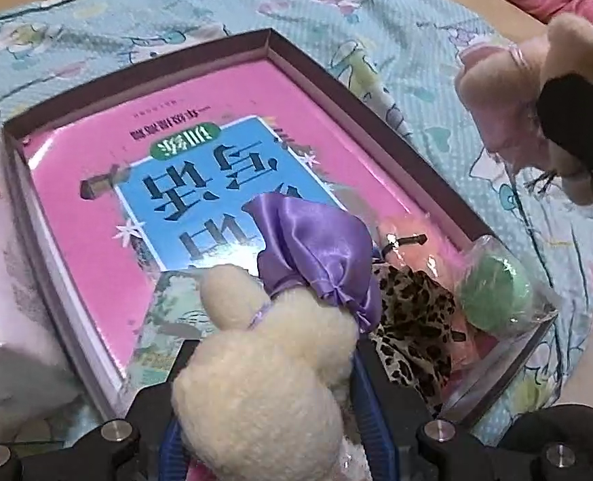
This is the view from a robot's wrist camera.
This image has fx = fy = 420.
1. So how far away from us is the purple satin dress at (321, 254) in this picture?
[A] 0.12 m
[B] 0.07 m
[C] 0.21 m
A
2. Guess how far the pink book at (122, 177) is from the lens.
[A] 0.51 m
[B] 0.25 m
B
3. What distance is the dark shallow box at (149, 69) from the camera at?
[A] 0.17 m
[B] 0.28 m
B
